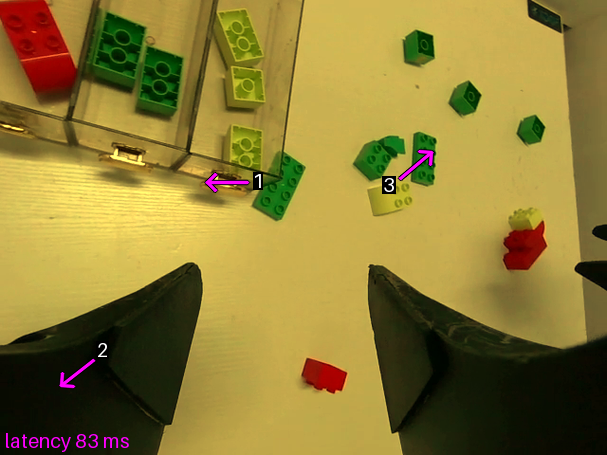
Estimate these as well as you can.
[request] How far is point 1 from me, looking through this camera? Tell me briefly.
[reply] Approximately 309 mm.
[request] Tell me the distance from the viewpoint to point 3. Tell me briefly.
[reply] I'd estimate 476 mm.
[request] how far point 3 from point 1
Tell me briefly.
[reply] They're about 304 mm apart.
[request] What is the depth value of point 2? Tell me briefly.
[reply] It's roughly 63 mm from the lens.
